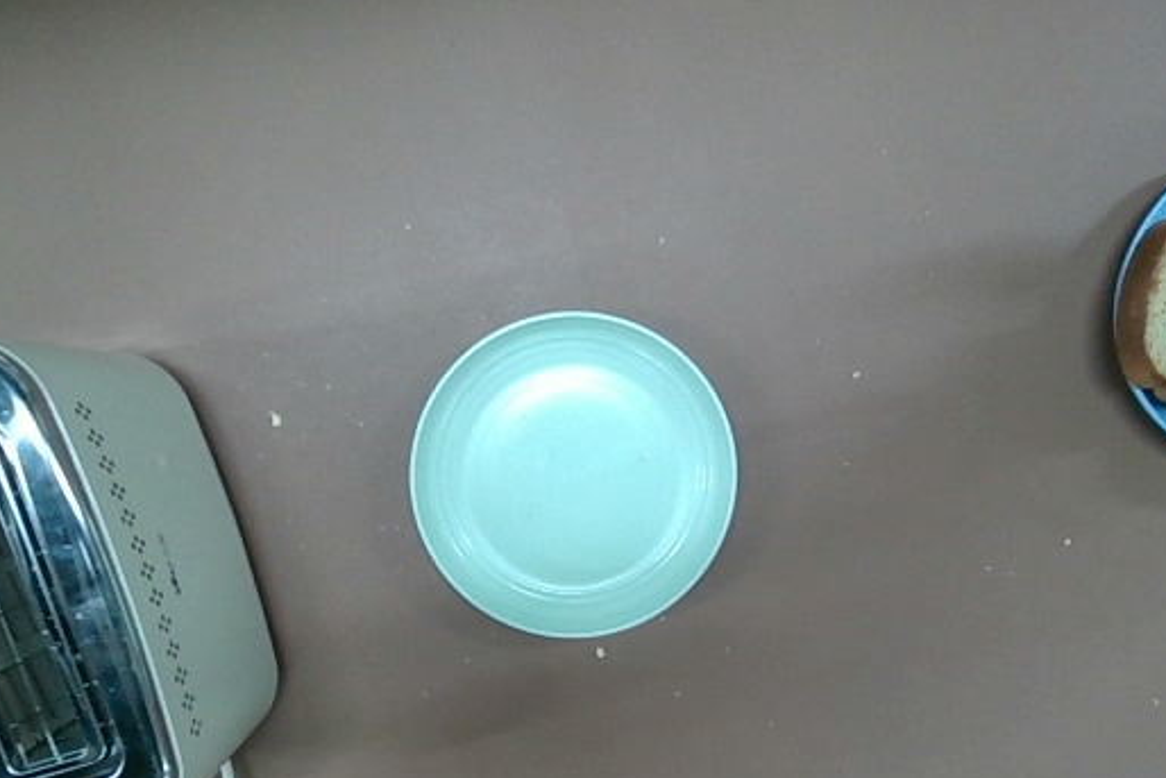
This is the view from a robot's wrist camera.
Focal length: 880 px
If you swept your gaze across the photo from one side edge to the other, which edge, left or right, should you start from to reach the toaster as late as possible?

Right.

Is there more horizontal room between the toaster and the right edge of the photo than between it and the left edge?

Yes.

